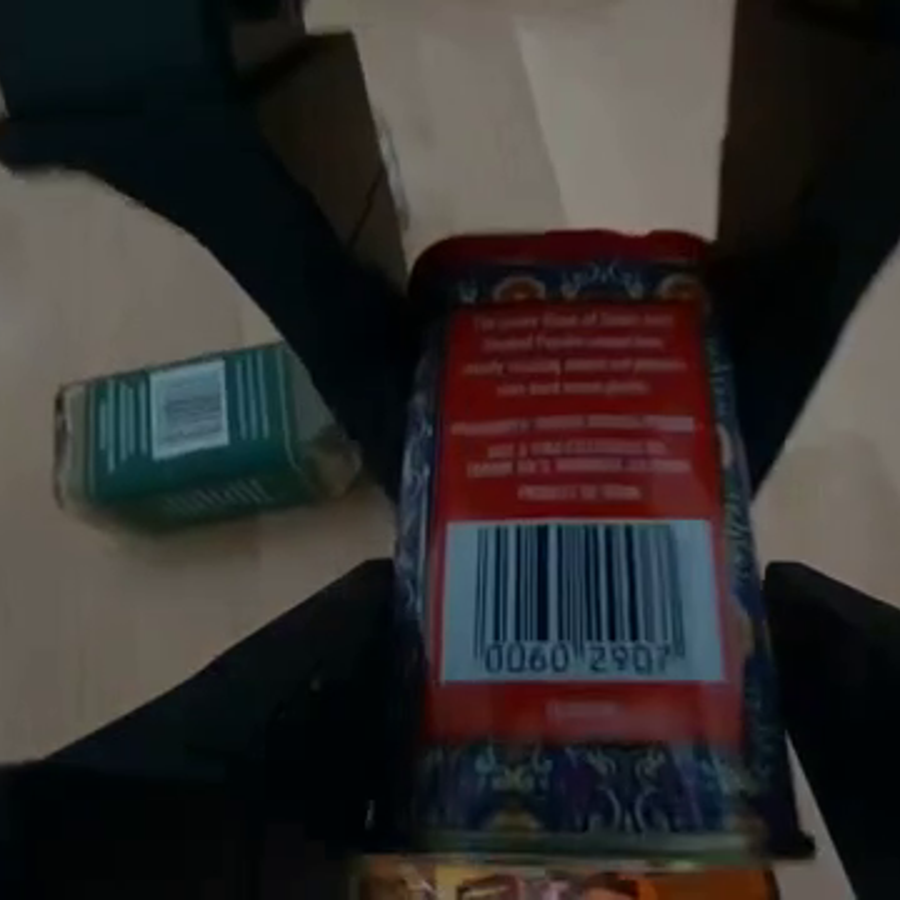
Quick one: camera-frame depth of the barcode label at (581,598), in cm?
8.7
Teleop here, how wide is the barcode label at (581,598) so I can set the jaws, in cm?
1.7
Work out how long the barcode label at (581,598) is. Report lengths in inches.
1.2
